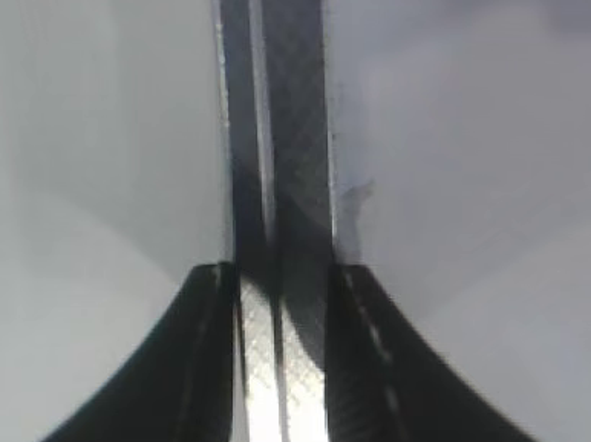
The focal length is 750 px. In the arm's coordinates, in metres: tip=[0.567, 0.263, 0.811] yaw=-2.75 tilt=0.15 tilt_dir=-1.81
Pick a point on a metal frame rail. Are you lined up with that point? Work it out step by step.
Metal frame rail: at (274, 86)
Where the gripper would land: (274, 292)
Gap right in the image ≈ 0.001 m
Gap up in the image ≈ 0.035 m
Image right, in the arm's axes = (cos(yaw), sin(yaw)) = (cos(-2.75), sin(-2.75)) = (-0.924, -0.382)
Image up, in the arm's axes = (-sin(yaw), cos(yaw)) = (0.382, -0.924)
Move = gap right × image right + gap up × image up = 0.001 × (-0.924, -0.382) + 0.035 × (0.382, -0.924) = (0.012, -0.033) m
New position = tip + move = (0.567, 0.263) + (0.012, -0.033) = (0.579, 0.230) m
Length of the move = √(0.012² + (-0.033)²) = 0.035 m
Lined up (within 0.02 m)? 0.035 ≥ 0.02, so no
